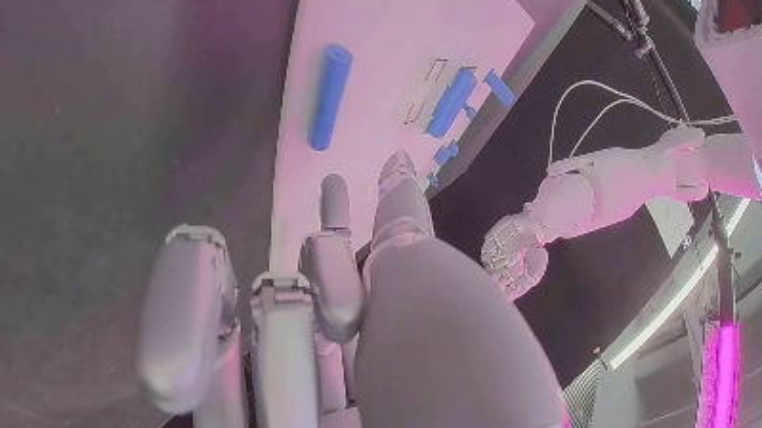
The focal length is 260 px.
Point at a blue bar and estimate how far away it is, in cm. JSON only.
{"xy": [338, 62], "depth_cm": 10.7}
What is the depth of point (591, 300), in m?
0.967
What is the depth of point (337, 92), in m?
0.119
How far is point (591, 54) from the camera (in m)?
0.517
